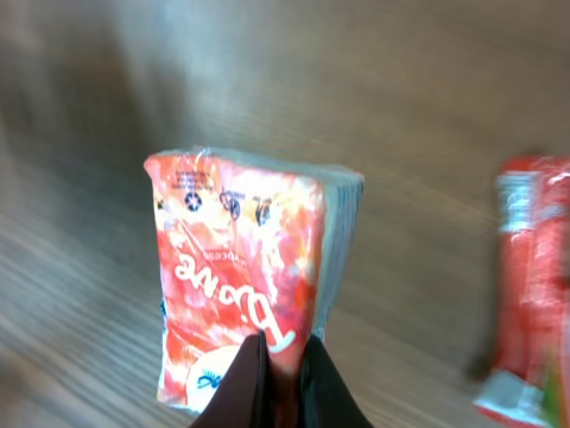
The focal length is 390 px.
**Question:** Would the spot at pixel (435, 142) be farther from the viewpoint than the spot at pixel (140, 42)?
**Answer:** no

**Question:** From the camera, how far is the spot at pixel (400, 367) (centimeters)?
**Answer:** 23.7 cm

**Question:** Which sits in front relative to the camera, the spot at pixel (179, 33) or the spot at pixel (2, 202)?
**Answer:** the spot at pixel (179, 33)

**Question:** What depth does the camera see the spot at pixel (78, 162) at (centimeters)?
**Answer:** 29.0 cm

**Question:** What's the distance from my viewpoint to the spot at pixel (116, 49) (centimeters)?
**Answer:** 27.7 cm

